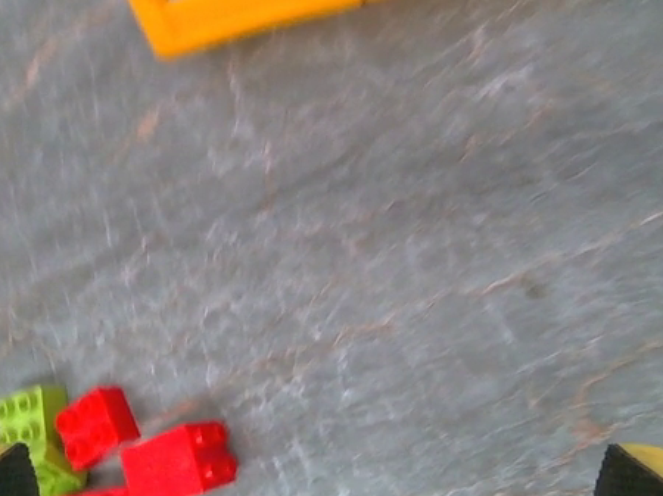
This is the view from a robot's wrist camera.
**Could you work out how far sideways the hand needs to shift to line up with the loose lime green brick @ (34, 427)? I need it in centimetres. A rough figure will do.**
left 15

**find the forward offset of the loose lime green brick @ (34, 427) from the fingertips along the gripper's pointing direction
I need it in centimetres. A rough figure will do. Just the number.**
16

